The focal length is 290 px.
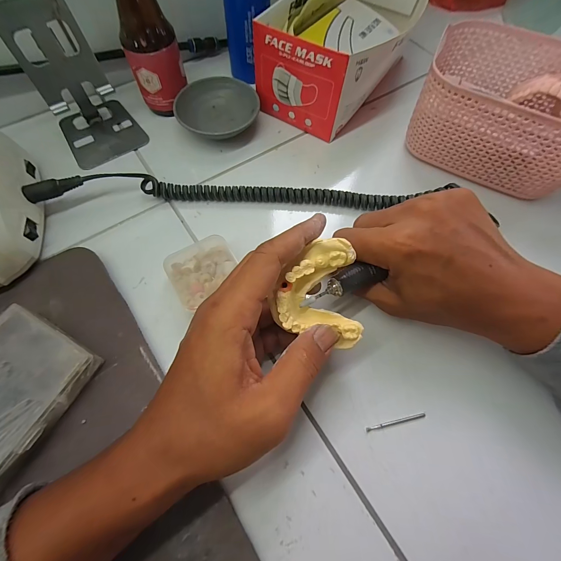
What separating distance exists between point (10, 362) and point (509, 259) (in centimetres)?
35.1

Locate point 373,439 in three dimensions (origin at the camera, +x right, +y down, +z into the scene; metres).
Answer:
(0.065, 0.112, 0.212)

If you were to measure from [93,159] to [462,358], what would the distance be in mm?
396

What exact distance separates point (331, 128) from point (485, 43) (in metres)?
0.170

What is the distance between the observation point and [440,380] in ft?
0.753

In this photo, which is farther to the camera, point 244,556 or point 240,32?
point 240,32

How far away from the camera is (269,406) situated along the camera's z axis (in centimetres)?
14.7

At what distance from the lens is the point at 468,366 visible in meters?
0.232

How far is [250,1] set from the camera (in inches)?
11.29

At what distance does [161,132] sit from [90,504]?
1.093 ft

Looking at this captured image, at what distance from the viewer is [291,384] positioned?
159 millimetres

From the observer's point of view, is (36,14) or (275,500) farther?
(36,14)

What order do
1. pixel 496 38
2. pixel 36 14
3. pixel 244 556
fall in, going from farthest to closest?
pixel 496 38 > pixel 36 14 > pixel 244 556

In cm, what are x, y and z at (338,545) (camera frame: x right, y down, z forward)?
(3.6, 16.6, 19.0)

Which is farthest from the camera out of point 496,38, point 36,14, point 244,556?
point 496,38

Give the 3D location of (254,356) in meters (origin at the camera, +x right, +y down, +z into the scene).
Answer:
(-0.015, 0.044, 0.171)

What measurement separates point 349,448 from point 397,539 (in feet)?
0.182

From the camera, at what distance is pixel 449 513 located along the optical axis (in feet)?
0.654

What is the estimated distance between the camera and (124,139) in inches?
12.48

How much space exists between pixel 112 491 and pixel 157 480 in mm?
22

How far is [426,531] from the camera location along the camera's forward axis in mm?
194

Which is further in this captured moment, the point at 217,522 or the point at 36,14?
the point at 36,14

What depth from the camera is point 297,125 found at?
326 mm
